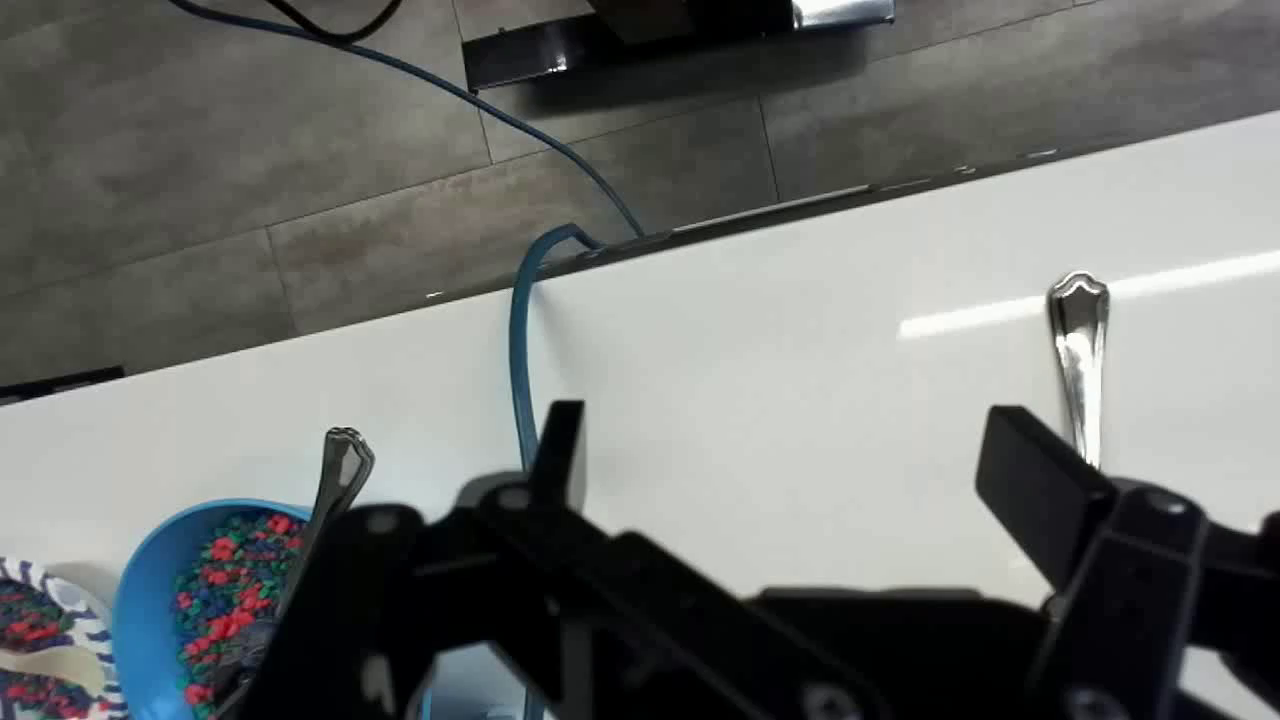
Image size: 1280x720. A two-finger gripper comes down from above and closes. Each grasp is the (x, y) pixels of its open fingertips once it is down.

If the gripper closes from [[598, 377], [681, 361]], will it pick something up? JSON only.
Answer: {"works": false, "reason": "misses"}

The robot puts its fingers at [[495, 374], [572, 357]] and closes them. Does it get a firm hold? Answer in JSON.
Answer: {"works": true}

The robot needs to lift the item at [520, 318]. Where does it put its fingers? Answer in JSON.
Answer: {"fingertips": [[503, 354], [558, 343]]}

